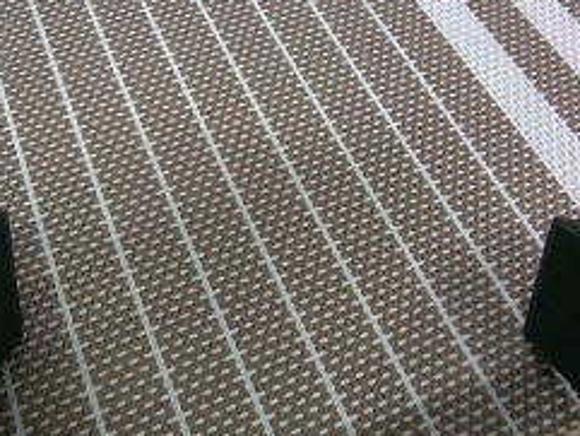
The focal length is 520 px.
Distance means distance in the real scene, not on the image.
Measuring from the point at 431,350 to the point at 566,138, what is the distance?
59 mm

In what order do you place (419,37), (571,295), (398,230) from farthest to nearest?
(419,37)
(398,230)
(571,295)

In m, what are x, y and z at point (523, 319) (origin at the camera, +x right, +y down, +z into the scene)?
(0.043, 0.019, 0.103)

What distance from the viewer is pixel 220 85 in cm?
11.8

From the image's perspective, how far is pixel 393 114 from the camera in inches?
4.71

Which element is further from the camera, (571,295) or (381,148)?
(381,148)

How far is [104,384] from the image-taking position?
87 millimetres

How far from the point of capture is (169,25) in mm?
124

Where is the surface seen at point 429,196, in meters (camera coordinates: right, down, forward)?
(0.028, -0.004, 0.111)

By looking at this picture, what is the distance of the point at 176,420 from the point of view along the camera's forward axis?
8.7 centimetres

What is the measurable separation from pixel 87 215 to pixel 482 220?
0.079 meters

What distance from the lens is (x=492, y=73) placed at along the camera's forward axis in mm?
128

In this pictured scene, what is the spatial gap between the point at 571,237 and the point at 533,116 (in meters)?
0.051

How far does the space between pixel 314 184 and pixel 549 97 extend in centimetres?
6.0

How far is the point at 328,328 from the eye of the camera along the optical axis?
97 mm

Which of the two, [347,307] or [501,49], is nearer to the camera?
[347,307]

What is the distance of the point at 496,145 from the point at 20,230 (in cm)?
10.1

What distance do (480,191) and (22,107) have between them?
0.328ft

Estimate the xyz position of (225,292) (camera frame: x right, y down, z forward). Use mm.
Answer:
(-12, 14, 97)

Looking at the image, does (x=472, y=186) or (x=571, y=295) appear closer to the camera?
(x=571, y=295)

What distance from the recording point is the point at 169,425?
0.283ft

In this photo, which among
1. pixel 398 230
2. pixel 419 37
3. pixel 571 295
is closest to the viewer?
pixel 571 295

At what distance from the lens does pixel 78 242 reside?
98mm
